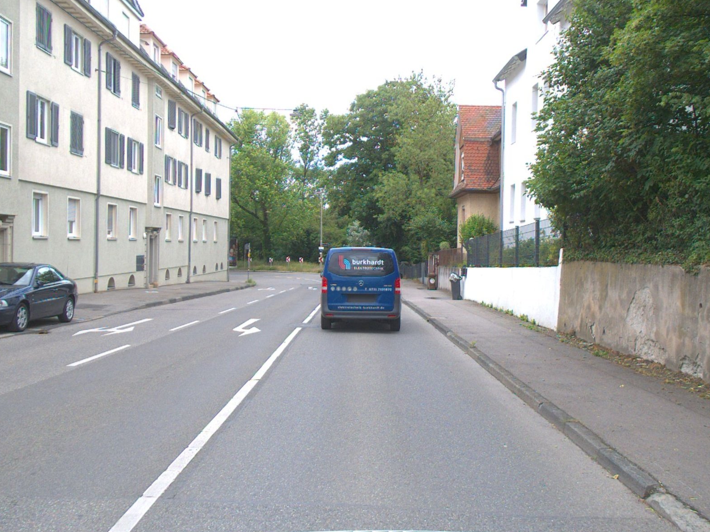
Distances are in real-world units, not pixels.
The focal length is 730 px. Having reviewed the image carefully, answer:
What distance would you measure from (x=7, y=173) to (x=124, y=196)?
10720mm

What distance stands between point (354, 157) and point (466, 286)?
33.7 m

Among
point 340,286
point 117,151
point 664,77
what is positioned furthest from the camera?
point 117,151

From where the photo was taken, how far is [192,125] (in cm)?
4488

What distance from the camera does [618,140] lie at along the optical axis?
38.5ft

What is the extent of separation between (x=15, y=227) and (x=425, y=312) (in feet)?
41.6

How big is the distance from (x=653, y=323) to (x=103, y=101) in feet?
79.8

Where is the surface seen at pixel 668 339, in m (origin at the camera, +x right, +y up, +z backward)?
(4.59, -1.03, -10.67)

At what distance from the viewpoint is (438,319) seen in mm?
19171

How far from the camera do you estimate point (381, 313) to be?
15.9m

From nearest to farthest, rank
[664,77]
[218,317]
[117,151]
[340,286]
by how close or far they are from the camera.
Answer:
[664,77]
[340,286]
[218,317]
[117,151]

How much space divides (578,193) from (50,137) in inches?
733

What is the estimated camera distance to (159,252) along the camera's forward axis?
124 feet

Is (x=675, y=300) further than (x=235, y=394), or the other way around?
(x=675, y=300)

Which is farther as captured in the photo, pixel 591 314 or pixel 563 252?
pixel 563 252

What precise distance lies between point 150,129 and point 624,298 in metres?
28.2

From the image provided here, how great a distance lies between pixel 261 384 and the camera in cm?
922

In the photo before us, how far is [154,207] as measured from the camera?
3611cm

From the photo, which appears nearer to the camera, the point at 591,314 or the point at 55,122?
the point at 591,314

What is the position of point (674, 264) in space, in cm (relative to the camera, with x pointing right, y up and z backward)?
(464, 2, -1058)

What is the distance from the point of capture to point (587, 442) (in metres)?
6.42

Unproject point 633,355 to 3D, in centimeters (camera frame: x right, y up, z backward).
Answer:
(453, -139, -1186)

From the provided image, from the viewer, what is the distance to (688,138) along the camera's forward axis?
39.3 feet
